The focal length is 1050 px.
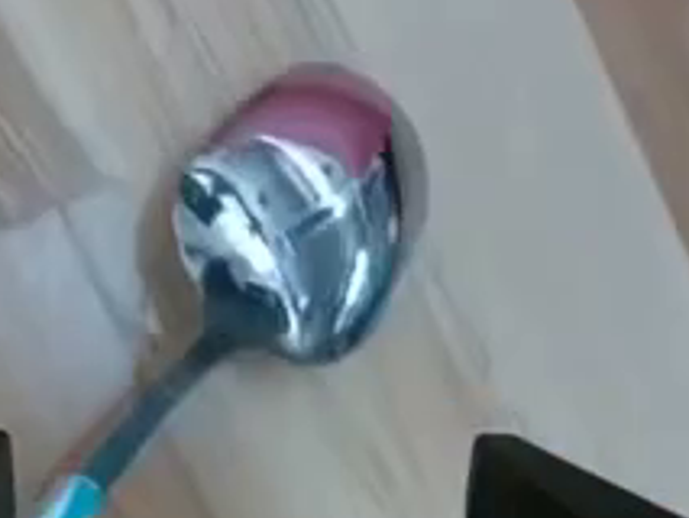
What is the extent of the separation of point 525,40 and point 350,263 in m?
0.06

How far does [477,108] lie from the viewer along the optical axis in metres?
0.18

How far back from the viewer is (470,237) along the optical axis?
178 millimetres

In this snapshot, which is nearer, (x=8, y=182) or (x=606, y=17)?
(x=8, y=182)

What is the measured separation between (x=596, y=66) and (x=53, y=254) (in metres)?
0.10

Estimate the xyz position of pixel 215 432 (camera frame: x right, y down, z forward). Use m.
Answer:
(-0.019, 0.025, 0.153)

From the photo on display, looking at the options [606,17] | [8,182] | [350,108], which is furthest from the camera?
[606,17]

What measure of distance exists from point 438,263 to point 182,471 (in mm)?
55

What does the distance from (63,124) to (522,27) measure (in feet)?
0.27

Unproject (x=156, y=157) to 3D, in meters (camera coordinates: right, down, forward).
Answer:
(-0.028, -0.015, 0.151)

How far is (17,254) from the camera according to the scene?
141mm

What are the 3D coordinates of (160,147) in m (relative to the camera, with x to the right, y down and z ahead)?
(-0.027, -0.016, 0.152)

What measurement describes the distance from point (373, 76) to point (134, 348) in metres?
0.06

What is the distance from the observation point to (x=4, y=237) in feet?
0.46

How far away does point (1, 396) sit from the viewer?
13.8cm

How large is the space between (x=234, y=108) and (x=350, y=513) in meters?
0.06

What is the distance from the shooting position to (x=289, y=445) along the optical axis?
0.521ft

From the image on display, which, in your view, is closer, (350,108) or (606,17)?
(350,108)

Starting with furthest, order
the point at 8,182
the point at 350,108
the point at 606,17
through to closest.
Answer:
the point at 606,17 → the point at 350,108 → the point at 8,182

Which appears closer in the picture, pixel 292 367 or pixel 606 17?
pixel 292 367

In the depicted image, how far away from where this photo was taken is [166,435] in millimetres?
149

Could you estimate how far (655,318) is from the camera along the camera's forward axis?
19.2cm

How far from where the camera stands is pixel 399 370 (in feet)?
0.56
